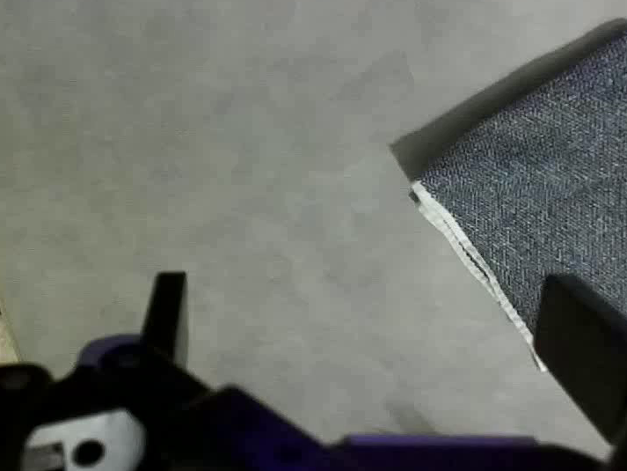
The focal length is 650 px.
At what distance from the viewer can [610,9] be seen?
54.1 centimetres

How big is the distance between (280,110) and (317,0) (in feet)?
0.344

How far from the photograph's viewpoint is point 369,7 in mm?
563

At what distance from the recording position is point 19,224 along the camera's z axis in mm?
709

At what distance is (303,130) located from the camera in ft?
2.026

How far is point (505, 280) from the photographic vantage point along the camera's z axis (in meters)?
0.607

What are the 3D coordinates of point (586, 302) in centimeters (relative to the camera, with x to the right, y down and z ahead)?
(5.9, 1.4, 14.8)

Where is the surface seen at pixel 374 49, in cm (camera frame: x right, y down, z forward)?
(5.3, -16.5, 57.7)

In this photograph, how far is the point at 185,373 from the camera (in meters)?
0.110

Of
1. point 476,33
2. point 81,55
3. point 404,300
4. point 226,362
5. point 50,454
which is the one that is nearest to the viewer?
point 50,454

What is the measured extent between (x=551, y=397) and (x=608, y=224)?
0.699 ft

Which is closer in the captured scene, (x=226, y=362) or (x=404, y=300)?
(x=404, y=300)

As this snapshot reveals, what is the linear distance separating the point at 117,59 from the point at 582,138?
0.425 metres

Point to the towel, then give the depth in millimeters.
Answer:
(615, 186), 565 millimeters

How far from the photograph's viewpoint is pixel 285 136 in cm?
62.3

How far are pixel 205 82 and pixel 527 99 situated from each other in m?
0.288

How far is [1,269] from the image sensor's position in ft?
2.421

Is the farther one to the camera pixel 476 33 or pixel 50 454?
pixel 476 33
